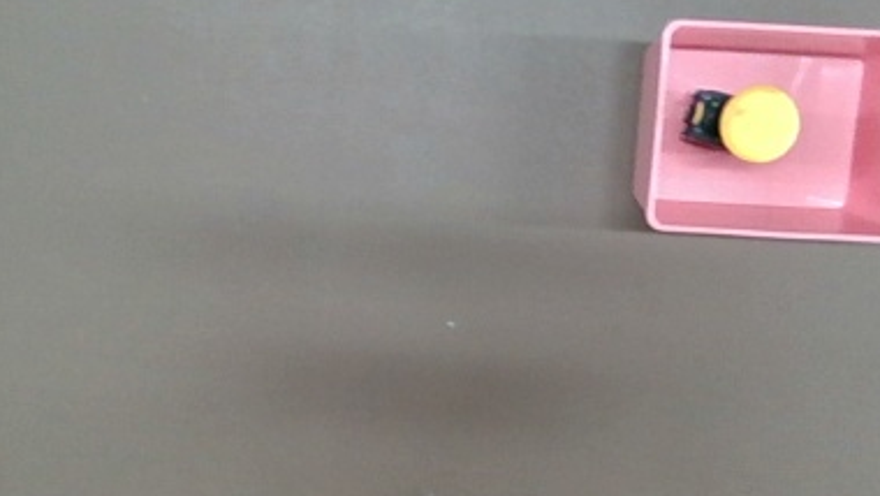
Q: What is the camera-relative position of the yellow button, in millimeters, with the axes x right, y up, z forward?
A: (179, 63, 448)
